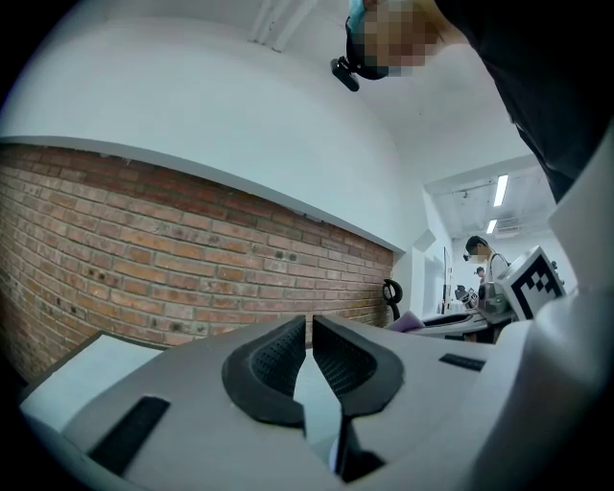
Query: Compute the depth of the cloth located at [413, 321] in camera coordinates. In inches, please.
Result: The cloth located at [413, 321] sits about 5.5 inches away.
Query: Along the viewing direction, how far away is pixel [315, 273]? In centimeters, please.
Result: The depth is 76.8 centimeters.
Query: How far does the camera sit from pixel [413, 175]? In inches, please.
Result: Approximately 49.7 inches.
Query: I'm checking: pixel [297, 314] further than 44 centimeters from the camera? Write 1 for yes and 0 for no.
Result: 1
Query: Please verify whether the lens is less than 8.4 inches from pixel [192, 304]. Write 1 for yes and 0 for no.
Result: 0
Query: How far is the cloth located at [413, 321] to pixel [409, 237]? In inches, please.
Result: It's about 52.3 inches.
